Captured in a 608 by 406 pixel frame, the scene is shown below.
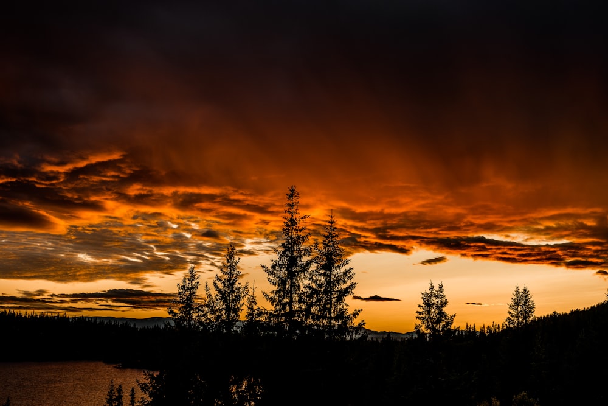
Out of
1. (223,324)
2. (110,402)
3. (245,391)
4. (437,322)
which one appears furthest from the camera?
(437,322)

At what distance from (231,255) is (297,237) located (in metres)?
12.4

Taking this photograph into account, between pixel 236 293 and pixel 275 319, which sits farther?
pixel 236 293

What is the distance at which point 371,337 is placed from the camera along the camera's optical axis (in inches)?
2702

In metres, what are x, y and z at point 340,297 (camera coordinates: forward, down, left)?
(42.06, 8.98, -3.50)

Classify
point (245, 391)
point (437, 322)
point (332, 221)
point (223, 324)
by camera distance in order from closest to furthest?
point (245, 391) → point (223, 324) → point (332, 221) → point (437, 322)

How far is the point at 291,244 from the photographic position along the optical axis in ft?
132

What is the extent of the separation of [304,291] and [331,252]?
472 cm

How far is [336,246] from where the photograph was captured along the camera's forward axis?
4350 centimetres

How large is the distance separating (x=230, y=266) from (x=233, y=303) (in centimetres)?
400

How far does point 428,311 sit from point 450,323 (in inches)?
174

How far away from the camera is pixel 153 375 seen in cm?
2208

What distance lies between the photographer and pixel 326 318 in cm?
4119

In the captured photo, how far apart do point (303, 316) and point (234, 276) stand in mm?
14417

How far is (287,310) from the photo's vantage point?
39.4 m

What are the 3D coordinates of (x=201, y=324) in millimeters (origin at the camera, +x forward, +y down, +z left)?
(25922, 7102, 6013)

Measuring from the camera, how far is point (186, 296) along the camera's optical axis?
52125 mm

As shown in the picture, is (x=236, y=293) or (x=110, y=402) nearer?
(x=110, y=402)

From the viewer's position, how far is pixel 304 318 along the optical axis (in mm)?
36625

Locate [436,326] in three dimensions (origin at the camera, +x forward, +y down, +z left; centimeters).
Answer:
(6366, 1779, -1906)

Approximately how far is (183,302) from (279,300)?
57.4 feet

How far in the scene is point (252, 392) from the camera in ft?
54.0

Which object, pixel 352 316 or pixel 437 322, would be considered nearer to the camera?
pixel 352 316
